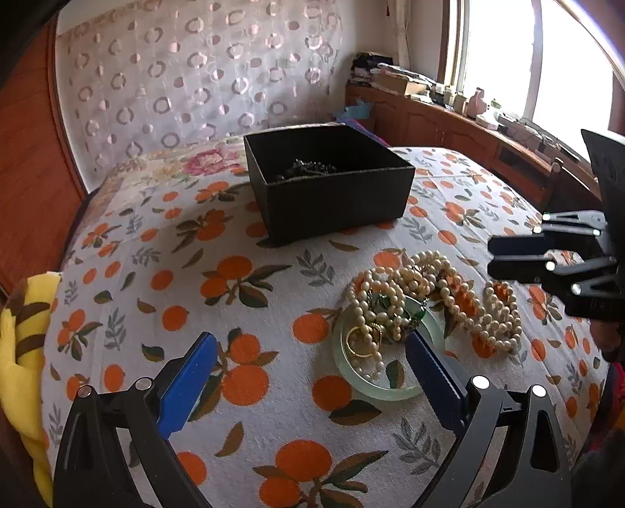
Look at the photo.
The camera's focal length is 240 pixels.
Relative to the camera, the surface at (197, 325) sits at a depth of 14.3 cm.
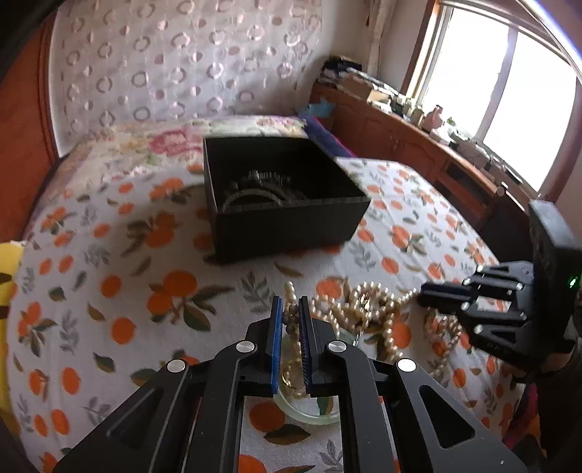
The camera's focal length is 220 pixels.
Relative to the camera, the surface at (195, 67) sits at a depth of 126.4 cm.
